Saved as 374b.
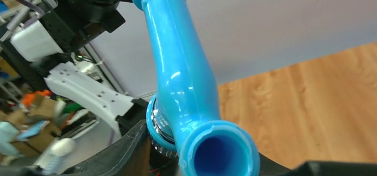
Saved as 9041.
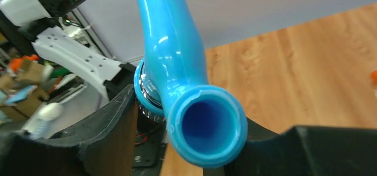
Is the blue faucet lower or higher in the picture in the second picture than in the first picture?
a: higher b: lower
a
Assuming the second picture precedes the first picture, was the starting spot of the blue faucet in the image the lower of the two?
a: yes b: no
b
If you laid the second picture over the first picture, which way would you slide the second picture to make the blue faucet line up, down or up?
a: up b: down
b
